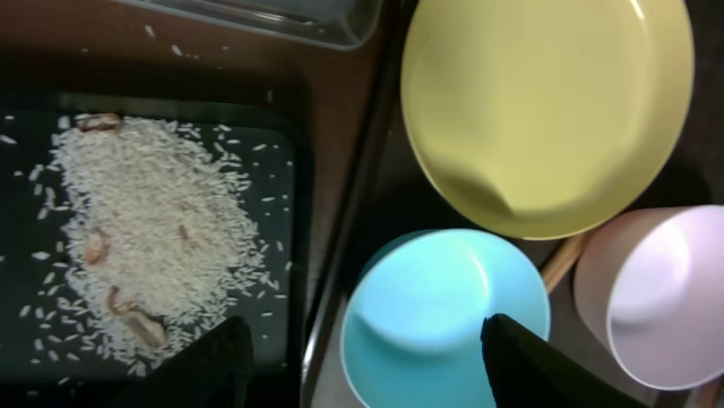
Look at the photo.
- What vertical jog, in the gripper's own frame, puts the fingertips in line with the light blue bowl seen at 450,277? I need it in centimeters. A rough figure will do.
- 8 cm down
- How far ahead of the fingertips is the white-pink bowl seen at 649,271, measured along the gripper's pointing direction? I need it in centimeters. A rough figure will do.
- About 15 cm
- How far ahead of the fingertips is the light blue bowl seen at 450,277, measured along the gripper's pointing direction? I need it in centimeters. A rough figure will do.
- About 13 cm
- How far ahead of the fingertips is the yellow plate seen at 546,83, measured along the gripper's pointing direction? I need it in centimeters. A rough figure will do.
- About 17 cm
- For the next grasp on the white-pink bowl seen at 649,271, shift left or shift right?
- Right
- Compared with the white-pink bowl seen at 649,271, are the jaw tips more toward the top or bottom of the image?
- Bottom
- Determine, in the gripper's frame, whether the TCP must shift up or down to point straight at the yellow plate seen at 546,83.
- Up
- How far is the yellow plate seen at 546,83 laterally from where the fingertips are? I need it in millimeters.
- 115 mm right
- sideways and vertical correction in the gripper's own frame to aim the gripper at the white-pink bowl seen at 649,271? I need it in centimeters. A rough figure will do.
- 21 cm right, 9 cm down
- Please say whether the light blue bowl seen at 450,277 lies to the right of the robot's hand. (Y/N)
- Y
